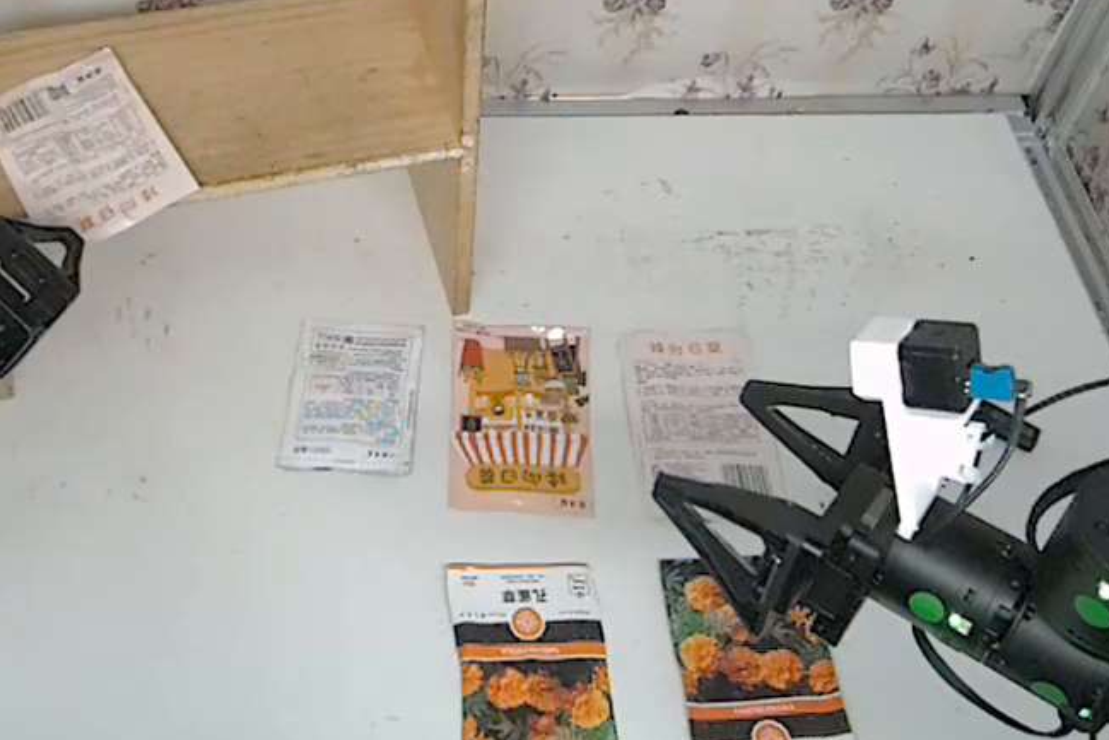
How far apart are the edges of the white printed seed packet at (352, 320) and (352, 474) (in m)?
0.135
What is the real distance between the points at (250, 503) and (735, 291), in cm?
45.8
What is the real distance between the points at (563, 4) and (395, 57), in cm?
27.7
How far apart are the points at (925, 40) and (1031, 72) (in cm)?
12.2
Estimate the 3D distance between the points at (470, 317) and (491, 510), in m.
0.177
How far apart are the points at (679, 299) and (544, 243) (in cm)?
13.1
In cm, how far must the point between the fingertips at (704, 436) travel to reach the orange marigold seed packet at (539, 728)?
32.9
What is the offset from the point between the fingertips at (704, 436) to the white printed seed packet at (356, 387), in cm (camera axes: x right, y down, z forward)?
-19.4, 2.7, 39.7
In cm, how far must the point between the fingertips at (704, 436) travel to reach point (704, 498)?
6.0
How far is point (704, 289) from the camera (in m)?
1.102
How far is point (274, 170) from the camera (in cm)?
89.8
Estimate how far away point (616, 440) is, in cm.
100.2
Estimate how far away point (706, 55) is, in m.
1.243
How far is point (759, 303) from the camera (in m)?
1.088
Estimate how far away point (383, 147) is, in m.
0.911
